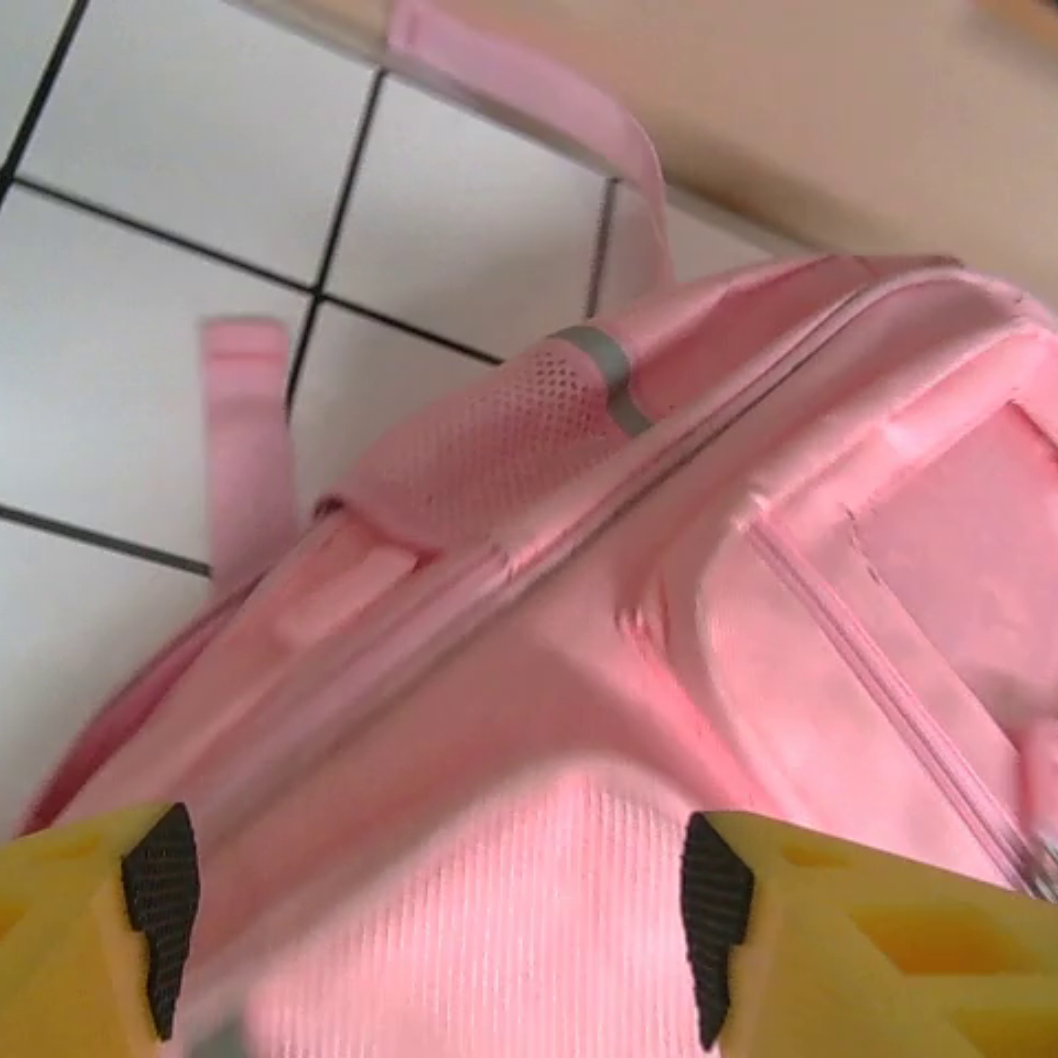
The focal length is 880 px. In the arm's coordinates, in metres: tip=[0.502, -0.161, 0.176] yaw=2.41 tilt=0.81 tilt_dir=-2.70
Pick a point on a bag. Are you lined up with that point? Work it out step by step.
Bag: at (651, 640)
Where the gripper would land if lowered straight down: (282, 819)
Offset right in the picture ~ 0.066 m
Offset up in the picture ~ 0.034 m
Picture right, in the arm's axes = (cos(yaw), sin(yaw)) = (cos(2.41), sin(2.41)) = (-0.744, 0.668)
Picture up, in the arm's axes = (-sin(yaw), cos(yaw)) = (-0.668, -0.744)
Move = offset right * picture right + offset up * picture up = 0.066 * (-0.744, 0.668) + 0.034 * (-0.668, -0.744) = (-0.072, 0.019) m
New position = tip + move = (0.502, -0.161) + (-0.072, 0.019) = (0.430, -0.142) m
Distance to move = sqrt((-0.072)**2 + 0.019**2) = 0.074 m
Lined up (within 0.02 m)? 0.074 >= 0.02, so no
